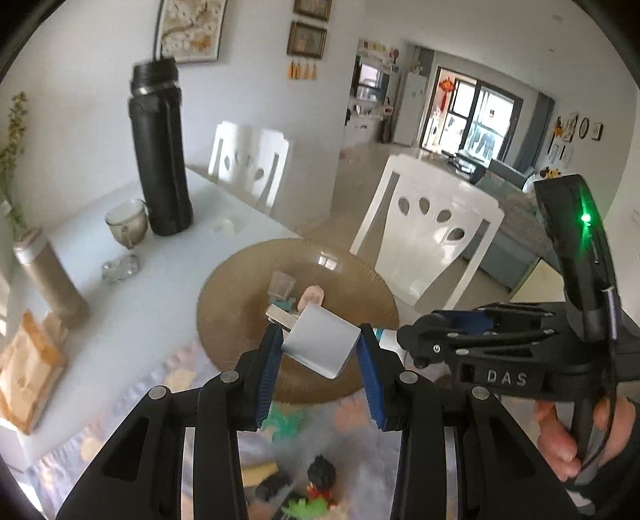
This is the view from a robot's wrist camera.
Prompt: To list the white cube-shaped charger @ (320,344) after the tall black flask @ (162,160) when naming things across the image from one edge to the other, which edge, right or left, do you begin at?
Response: left

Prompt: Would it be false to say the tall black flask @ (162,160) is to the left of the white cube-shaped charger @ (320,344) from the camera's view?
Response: no

